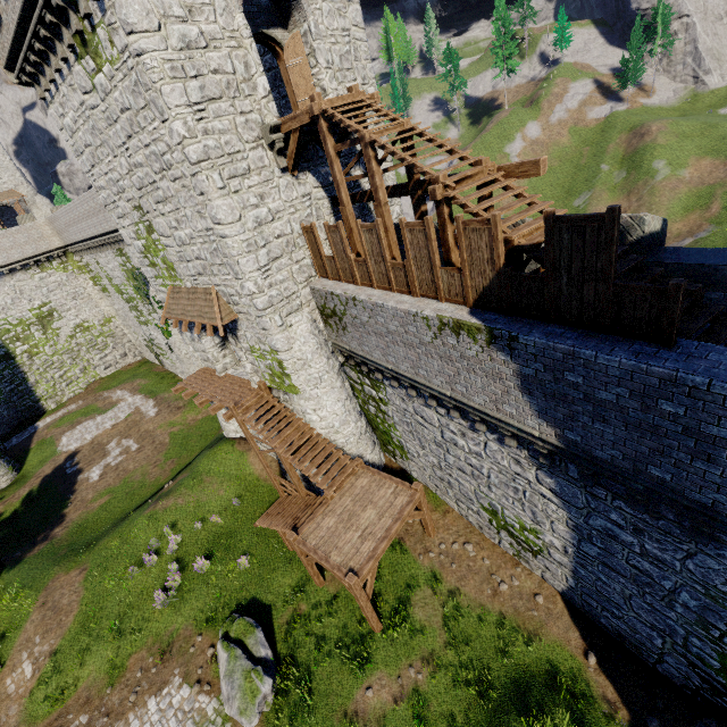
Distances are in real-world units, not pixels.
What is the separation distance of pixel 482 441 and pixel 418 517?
453 centimetres

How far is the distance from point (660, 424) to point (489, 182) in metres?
6.80

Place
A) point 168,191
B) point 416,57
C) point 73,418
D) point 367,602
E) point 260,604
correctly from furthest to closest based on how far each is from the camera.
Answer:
point 416,57
point 73,418
point 260,604
point 168,191
point 367,602

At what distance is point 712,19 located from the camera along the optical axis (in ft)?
182

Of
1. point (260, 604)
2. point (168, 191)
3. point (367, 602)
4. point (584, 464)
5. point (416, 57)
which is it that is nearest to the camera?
point (584, 464)

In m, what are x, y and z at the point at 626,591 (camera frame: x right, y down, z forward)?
(6.79, 5.88, 9.38)

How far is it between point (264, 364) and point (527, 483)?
11.1m

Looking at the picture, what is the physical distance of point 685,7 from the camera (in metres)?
55.2

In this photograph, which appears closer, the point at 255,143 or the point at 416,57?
the point at 255,143

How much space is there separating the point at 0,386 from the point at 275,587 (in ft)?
116

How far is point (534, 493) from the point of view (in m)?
10.4

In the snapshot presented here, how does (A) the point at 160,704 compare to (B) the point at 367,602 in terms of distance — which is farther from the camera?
(A) the point at 160,704

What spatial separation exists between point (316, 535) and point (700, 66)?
8629cm

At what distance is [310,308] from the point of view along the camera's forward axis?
14977 millimetres

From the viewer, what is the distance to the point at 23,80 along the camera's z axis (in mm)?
14234

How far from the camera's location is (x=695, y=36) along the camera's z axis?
55500 millimetres

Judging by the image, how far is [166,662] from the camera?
554 inches

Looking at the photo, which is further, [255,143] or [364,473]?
[364,473]

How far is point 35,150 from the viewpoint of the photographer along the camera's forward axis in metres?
76.0

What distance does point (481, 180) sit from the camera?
8914 mm

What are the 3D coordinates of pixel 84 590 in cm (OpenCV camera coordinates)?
(-1295, 1052, 1688)

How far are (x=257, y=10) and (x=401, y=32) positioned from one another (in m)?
82.0

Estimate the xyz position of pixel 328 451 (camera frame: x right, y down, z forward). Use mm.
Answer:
(-1457, 3703, 15289)
